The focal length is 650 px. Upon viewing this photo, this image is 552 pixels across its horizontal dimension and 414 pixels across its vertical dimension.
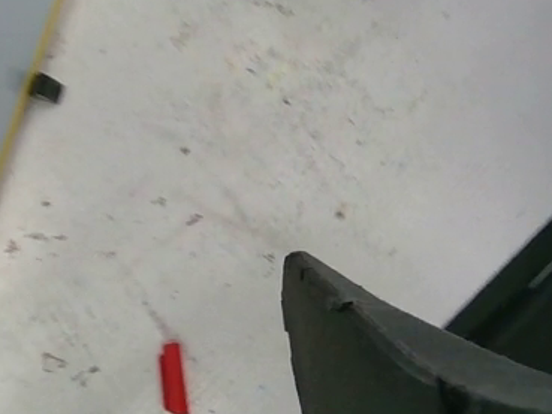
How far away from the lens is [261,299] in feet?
1.35

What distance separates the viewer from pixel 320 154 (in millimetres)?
440

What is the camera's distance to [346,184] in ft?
1.45

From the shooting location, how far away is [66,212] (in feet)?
1.26

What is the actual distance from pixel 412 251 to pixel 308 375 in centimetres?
33.2

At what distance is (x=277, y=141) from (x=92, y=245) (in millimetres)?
139

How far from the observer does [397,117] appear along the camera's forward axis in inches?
18.18

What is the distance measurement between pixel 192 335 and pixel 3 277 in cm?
12.0

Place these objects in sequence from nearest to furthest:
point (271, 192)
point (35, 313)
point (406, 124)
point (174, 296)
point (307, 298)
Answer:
1. point (307, 298)
2. point (35, 313)
3. point (174, 296)
4. point (271, 192)
5. point (406, 124)

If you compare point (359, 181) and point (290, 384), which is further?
point (359, 181)

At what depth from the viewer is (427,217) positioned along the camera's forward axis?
0.46 meters

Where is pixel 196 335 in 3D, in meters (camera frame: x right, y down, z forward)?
(-0.049, 0.079, 0.397)

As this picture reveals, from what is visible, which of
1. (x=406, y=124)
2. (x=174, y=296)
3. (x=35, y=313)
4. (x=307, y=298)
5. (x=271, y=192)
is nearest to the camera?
(x=307, y=298)

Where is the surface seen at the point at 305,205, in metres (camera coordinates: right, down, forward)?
(0.017, -0.001, 0.432)

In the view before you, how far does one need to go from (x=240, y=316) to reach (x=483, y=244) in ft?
0.57

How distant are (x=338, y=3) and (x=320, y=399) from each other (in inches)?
15.21

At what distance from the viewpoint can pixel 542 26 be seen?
509 millimetres

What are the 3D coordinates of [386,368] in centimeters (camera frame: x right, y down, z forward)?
(1.4, 2.1, 8.8)

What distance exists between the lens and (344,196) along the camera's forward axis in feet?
1.45

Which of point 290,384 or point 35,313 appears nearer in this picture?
point 35,313

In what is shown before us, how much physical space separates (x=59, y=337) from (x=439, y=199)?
26.4 cm

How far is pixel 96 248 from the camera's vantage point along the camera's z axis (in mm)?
386

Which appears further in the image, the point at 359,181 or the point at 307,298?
the point at 359,181
